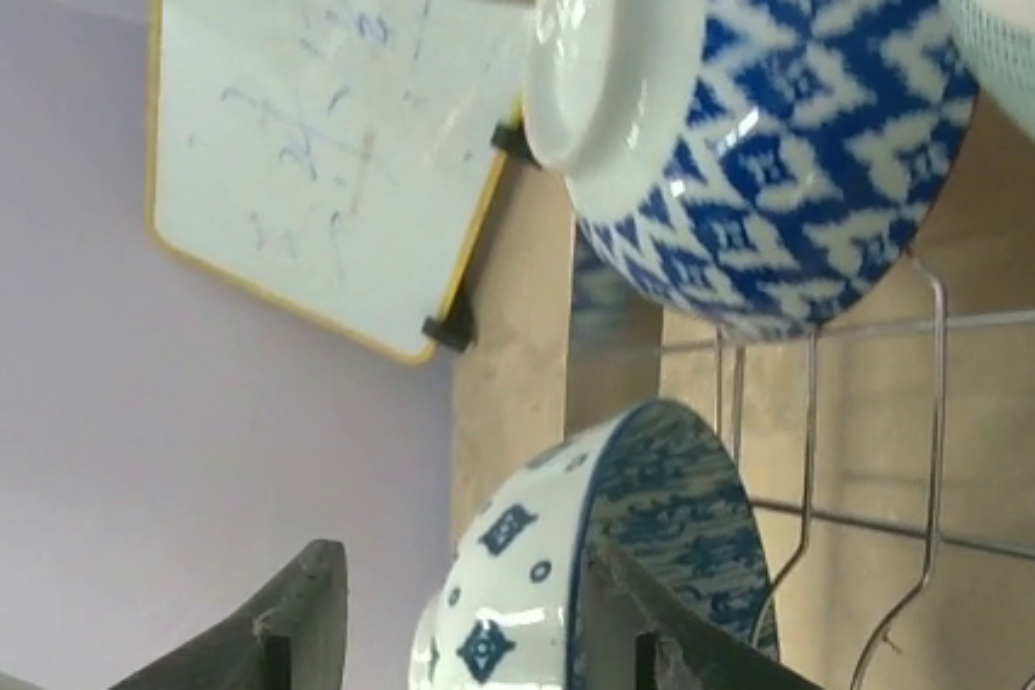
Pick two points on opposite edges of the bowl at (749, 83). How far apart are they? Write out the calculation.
Real size ~ 9.4 cm
Edge pixels: (523, 102), (973, 102)
Size in pixels = 973 - 523 = 450 px
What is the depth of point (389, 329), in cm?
63.3
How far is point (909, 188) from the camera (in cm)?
17.5
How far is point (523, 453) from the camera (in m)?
0.52
